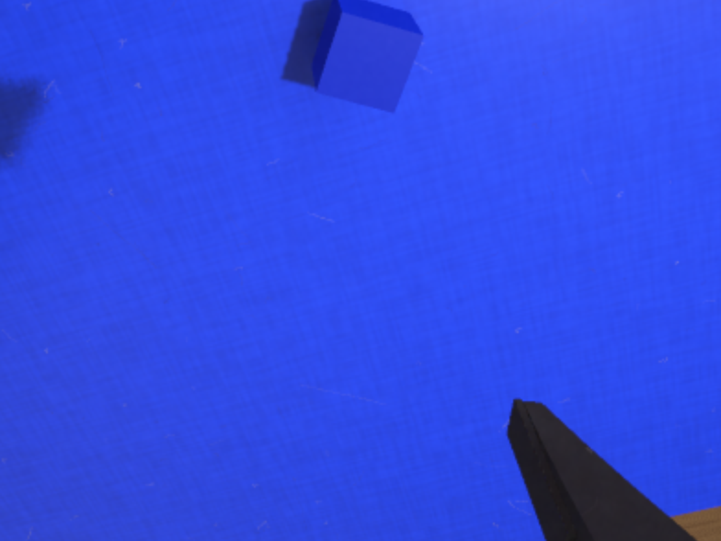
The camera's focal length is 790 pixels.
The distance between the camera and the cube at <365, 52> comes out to 0.391 m.
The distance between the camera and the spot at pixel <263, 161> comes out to 0.465 m.
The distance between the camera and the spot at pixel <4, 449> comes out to 0.571 m.
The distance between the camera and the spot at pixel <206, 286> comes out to 0.510 m.
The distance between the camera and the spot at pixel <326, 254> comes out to 0.506 m.
